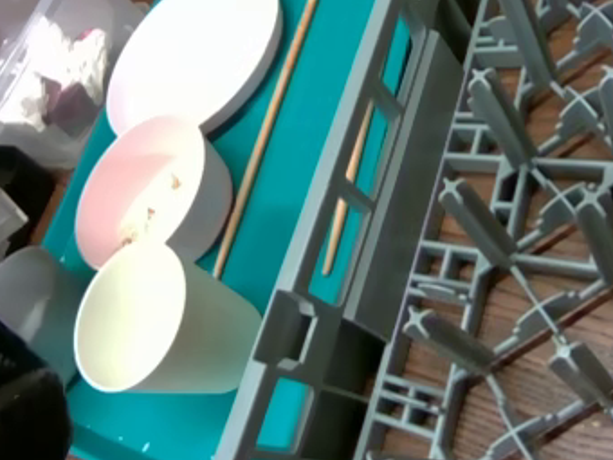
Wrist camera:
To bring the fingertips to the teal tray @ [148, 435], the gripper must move 12.4 cm to the left, 21.9 cm down and 19.4 cm forward.
